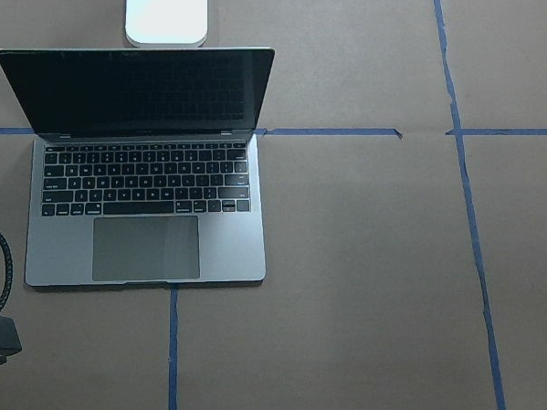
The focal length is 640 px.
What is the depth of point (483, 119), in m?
0.90
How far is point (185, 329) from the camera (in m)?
0.80
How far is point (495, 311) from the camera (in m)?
0.81
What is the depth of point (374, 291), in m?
0.82
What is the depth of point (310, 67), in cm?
93.7
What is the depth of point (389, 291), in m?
0.82
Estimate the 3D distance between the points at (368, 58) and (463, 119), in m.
0.16
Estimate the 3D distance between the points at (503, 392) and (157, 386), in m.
0.42
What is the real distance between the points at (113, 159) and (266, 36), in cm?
30.0
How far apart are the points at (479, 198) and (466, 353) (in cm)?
21.2
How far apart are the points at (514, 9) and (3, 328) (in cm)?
89.7
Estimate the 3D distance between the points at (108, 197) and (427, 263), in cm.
42.7
